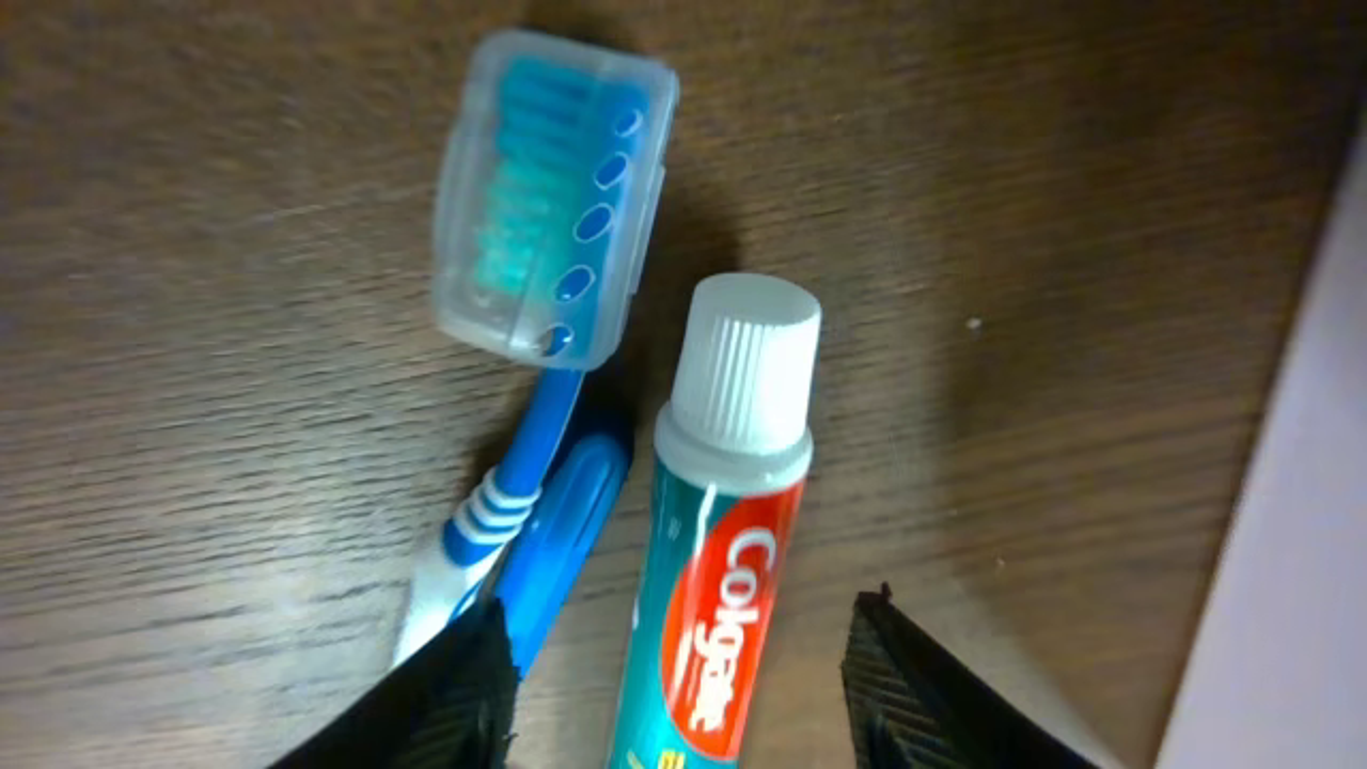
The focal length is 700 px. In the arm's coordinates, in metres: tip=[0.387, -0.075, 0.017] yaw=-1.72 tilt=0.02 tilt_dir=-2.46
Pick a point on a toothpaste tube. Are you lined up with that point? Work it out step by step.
Toothpaste tube: at (716, 588)
Where the gripper would land: (679, 606)
Error right in the picture: about 0.005 m
Error up in the picture: about 0.004 m
Picture right, in the arm's axes = (cos(yaw), sin(yaw)) = (cos(-1.72), sin(-1.72)) = (-0.149, -0.989)
Picture up, in the arm's axes = (-sin(yaw), cos(yaw)) = (0.989, -0.149)
Move = error right * picture right + error up * picture up = 0.005 * (-0.149, -0.989) + 0.004 * (0.989, -0.149) = (0.003, -0.006) m
Goal = tip + move = (0.387, -0.075) + (0.003, -0.006) = (0.390, -0.081) m
Length of the move = sqrt(0.003^2 + (-0.006)^2) = 0.007 m
Lined up (within 0.02 m)? 0.007 < 0.02, so yes
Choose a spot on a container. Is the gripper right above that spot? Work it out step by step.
Container: at (1308, 513)
Where the gripper would land: (679, 606)
Error right in the picture: about 0.109 m
Error up in the picture: about 0.001 m
Picture right, in the arm's axes = (cos(yaw), sin(yaw)) = (cos(-1.72), sin(-1.72)) = (-0.149, -0.989)
Picture up, in the arm's axes = (-sin(yaw), cos(yaw)) = (0.989, -0.149)
Move = error right * picture right + error up * picture up = 0.109 * (-0.149, -0.989) + 0.001 * (0.989, -0.149) = (-0.015, -0.108) m
Goal = tip + move = (0.387, -0.075) + (-0.015, -0.108) = (0.372, -0.183) m
Length of the move = sqrt((-0.015)^2 + (-0.108)^2) = 0.109 m
Lined up (within 0.02 m)? 0.109 >= 0.02, so no
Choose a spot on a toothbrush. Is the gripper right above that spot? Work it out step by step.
Toothbrush: at (545, 203)
Where the gripper would land: (679, 606)
Error right in the picture: about -0.016 m
Error up in the picture: about 0.056 m
Picture right, in the arm's axes = (cos(yaw), sin(yaw)) = (cos(-1.72), sin(-1.72)) = (-0.149, -0.989)
Picture up, in the arm's axes = (-sin(yaw), cos(yaw)) = (0.989, -0.149)
Move = error right * picture right + error up * picture up = -0.016 * (-0.149, -0.989) + 0.056 * (0.989, -0.149) = (0.058, 0.007) m
Goal = tip + move = (0.387, -0.075) + (0.058, 0.007) = (0.445, -0.068) m
Length of the move = sqrt(0.058^2 + 0.007^2) = 0.058 m
Lined up (within 0.02 m)? 0.058 >= 0.02, so no
